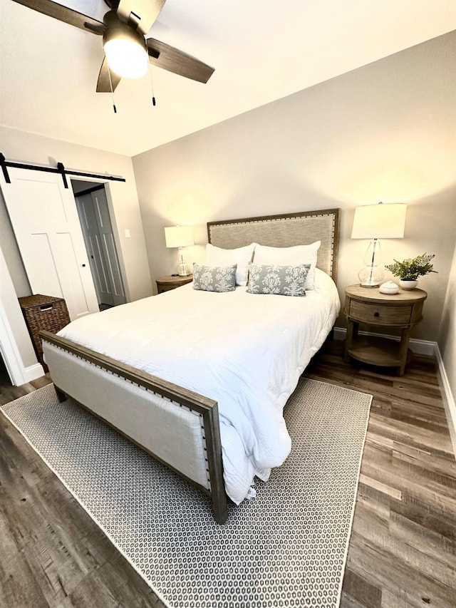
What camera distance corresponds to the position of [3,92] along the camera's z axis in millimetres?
2129

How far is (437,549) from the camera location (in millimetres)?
1009

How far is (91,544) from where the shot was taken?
1103mm

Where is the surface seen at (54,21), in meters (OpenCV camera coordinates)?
(-1.05, -1.70, 1.50)

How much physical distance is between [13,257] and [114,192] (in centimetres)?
167

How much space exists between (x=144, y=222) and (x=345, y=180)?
314 centimetres

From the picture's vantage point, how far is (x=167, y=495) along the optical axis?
1304 mm

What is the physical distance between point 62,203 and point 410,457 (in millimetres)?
4271

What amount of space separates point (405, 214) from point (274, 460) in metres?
2.19

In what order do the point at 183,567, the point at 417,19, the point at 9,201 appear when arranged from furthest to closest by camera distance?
the point at 9,201, the point at 417,19, the point at 183,567

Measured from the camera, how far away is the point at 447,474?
1.31 m

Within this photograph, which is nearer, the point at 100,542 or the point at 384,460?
the point at 100,542

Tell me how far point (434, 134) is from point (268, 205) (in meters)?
1.51

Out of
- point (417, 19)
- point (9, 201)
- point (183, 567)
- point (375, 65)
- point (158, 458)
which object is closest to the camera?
point (183, 567)

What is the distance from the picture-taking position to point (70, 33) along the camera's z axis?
1.59m

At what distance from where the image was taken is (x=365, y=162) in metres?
2.30

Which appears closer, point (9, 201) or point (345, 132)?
point (345, 132)

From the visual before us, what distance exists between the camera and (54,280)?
10.6 feet

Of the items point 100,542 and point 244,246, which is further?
point 244,246

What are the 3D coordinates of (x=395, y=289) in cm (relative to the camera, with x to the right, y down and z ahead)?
(138, -12, 204)

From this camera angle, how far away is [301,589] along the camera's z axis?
3.03ft

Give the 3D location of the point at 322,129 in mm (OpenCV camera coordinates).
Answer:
(922, -1704, 2422)

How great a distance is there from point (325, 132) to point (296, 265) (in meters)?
1.35
